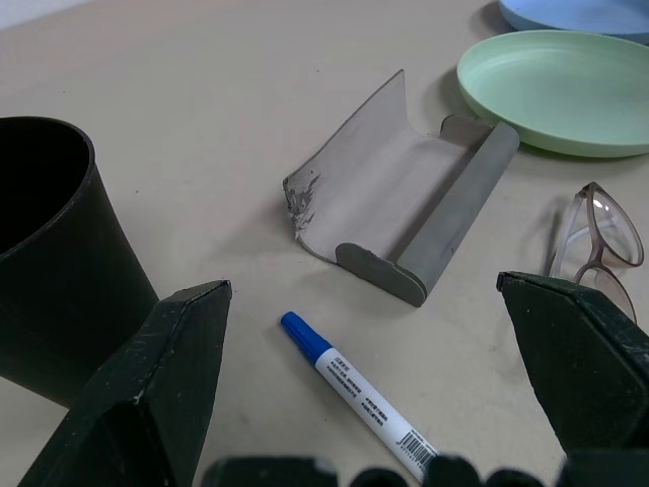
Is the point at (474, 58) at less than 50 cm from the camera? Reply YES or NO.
YES

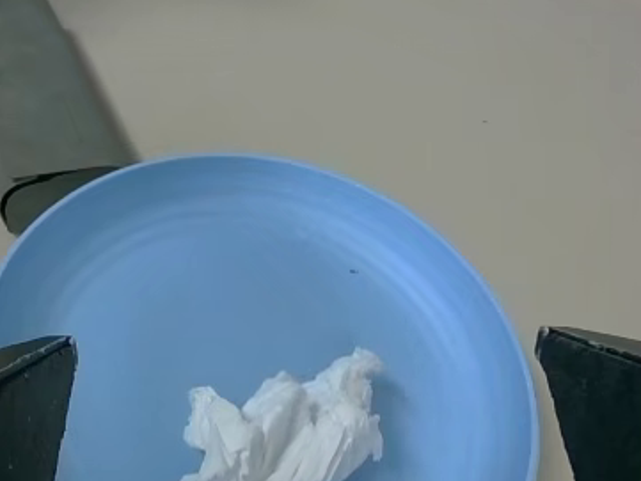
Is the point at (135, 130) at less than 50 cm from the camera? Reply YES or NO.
YES

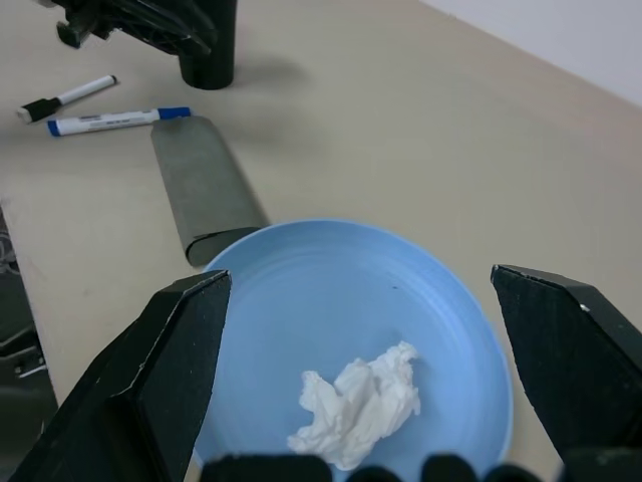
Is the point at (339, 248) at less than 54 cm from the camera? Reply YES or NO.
YES

